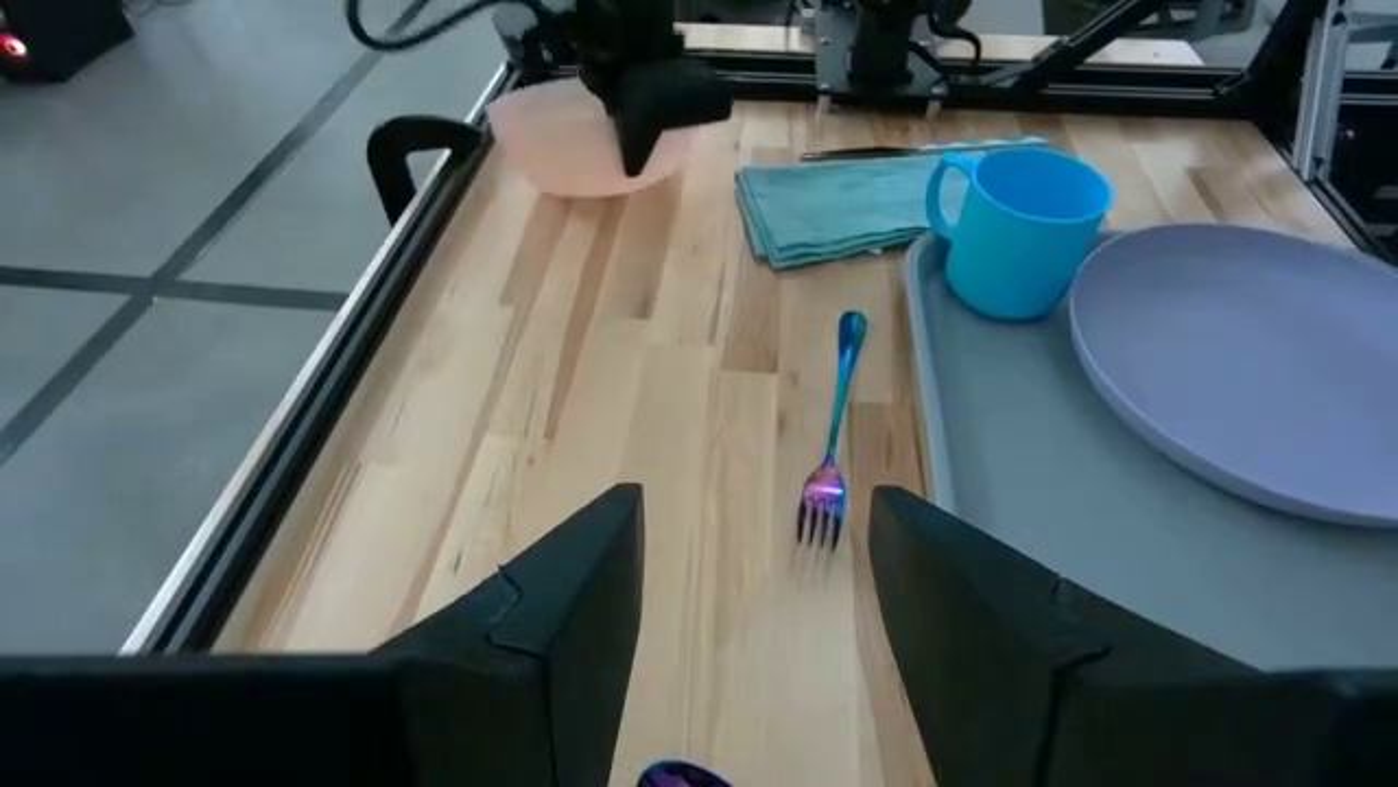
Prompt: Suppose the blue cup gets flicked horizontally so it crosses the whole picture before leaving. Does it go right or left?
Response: Left

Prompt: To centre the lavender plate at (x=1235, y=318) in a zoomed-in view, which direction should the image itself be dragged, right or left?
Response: Left

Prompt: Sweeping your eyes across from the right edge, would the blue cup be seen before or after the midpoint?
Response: Before

